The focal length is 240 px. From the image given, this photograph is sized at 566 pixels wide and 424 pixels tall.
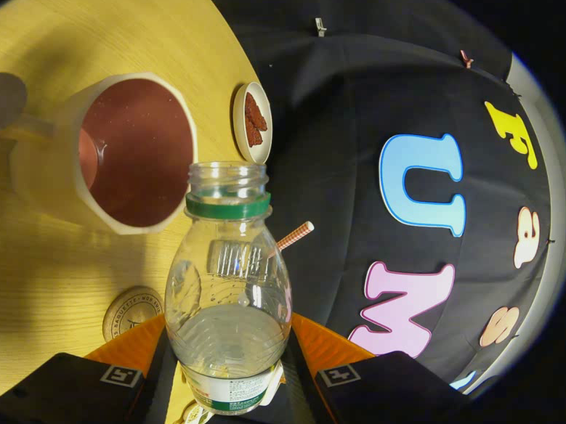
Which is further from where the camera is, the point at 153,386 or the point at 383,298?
the point at 383,298

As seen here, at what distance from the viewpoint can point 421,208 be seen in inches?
22.46

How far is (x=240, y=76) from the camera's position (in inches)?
18.85

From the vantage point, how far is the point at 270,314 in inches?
3.62

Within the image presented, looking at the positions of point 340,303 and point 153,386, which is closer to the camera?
point 153,386

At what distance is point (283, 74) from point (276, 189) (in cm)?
51.0

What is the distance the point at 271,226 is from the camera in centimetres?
63.7

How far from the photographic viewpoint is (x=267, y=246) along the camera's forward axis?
3.82 inches

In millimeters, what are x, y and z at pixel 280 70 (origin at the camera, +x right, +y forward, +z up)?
(23, 738, 597)

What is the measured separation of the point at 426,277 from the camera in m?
0.535

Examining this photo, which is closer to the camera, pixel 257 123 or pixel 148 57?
pixel 148 57

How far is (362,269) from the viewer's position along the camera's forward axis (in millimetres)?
571

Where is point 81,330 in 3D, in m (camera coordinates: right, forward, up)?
(-0.154, 0.115, -0.113)

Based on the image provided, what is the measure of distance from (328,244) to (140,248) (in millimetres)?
475

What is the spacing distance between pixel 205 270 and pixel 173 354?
61mm

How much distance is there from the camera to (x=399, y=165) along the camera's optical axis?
1.968ft
